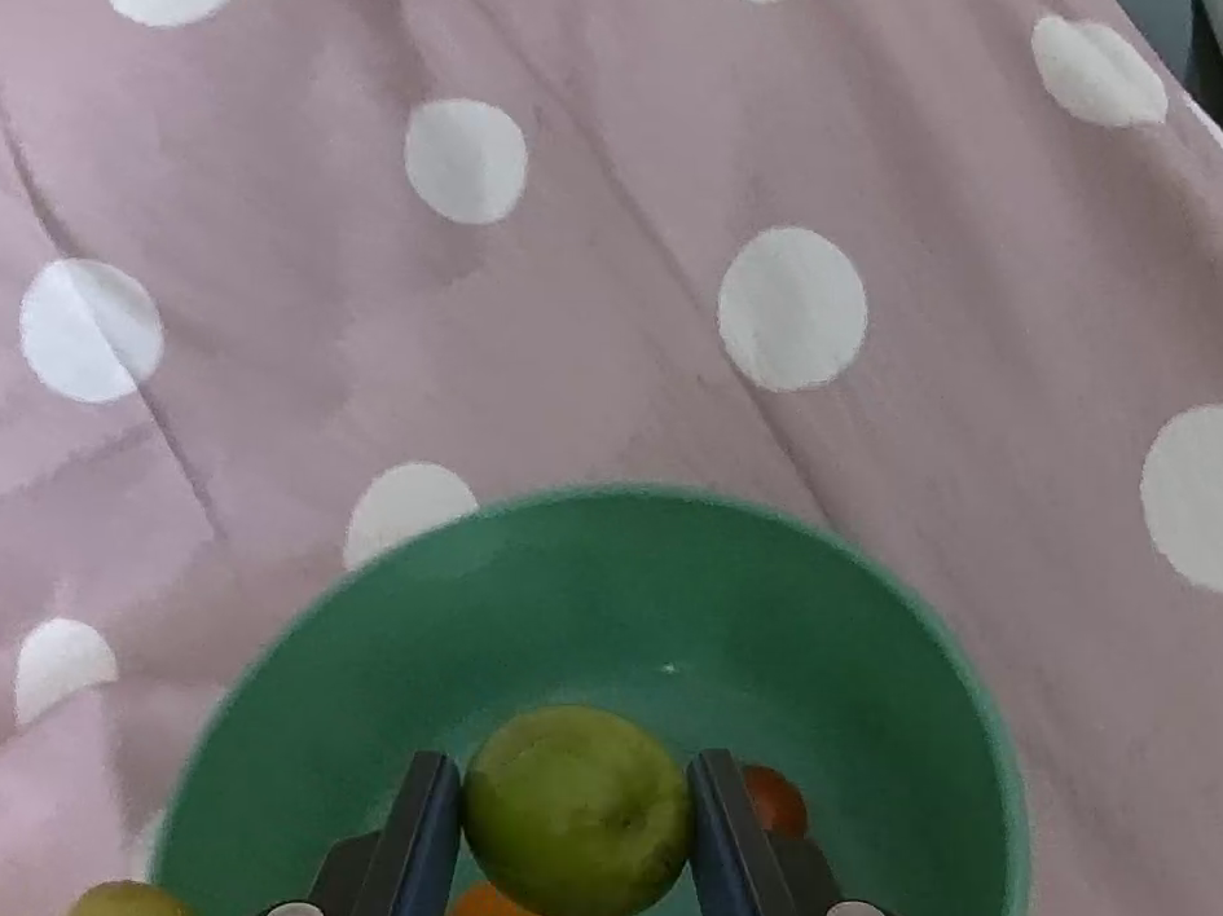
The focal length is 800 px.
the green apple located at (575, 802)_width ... 34 mm.
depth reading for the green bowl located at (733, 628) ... 231 mm.
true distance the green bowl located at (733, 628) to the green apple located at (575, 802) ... 136 mm.
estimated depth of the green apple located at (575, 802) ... 104 mm.
